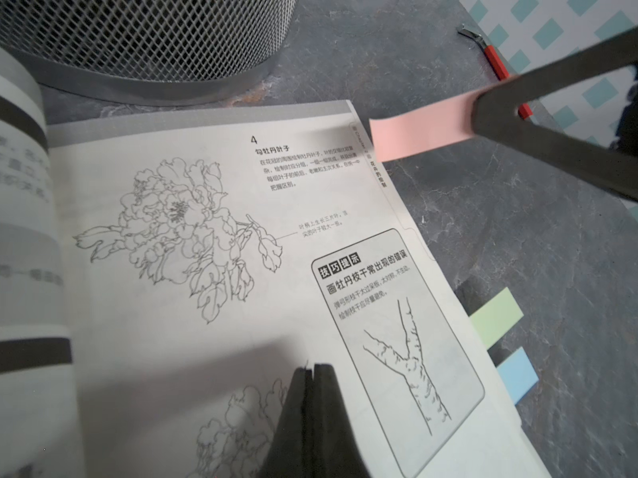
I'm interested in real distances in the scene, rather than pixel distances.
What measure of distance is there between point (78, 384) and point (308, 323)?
80 millimetres

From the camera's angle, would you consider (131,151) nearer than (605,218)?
Yes

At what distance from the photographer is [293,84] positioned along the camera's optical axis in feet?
0.653

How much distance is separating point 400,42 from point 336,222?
0.266 m

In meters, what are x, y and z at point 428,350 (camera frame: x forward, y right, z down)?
(0.138, 0.055, 0.052)

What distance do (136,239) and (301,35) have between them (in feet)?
0.707

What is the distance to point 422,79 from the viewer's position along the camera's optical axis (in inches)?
11.27

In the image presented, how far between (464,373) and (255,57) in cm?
20.7

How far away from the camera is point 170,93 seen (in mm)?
139

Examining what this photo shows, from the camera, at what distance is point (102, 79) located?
122 millimetres

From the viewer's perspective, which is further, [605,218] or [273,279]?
[605,218]

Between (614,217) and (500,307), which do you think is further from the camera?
(614,217)

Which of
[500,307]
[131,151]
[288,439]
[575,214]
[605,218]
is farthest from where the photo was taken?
[605,218]

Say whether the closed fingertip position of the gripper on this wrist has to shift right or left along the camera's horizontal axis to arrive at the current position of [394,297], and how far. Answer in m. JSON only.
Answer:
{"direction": "right", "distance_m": 0.043}

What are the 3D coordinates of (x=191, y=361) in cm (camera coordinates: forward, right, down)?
(9.6, -4.6, 4.2)

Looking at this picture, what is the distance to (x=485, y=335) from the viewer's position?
0.179 m

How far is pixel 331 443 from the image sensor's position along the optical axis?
0.214ft

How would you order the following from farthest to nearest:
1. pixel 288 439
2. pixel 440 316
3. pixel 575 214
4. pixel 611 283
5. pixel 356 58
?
1. pixel 575 214
2. pixel 611 283
3. pixel 356 58
4. pixel 440 316
5. pixel 288 439

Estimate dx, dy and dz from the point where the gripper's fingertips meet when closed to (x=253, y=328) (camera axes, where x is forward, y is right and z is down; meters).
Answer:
(0.012, -0.023, -0.014)

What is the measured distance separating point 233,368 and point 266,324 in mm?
19

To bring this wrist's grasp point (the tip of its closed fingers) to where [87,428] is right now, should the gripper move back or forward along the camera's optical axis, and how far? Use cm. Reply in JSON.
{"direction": "back", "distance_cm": 1.7}

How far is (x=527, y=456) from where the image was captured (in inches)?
5.98

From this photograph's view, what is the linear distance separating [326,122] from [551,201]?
0.889 feet

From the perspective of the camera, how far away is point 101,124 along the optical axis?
0.408 ft

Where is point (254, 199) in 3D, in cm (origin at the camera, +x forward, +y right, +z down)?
(13.1, -3.2, -1.8)

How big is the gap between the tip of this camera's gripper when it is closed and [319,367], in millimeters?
11

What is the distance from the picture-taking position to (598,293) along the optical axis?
0.259m
